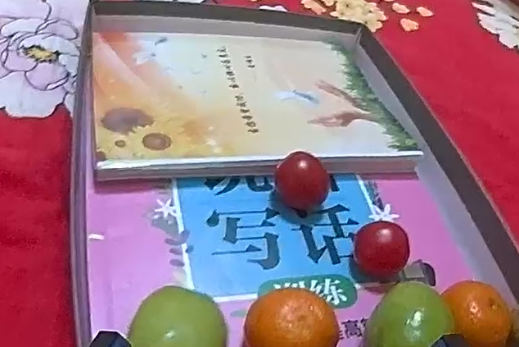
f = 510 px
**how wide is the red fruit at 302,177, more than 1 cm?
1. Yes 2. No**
1.

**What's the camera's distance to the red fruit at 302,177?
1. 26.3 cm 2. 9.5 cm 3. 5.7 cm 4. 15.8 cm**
1.

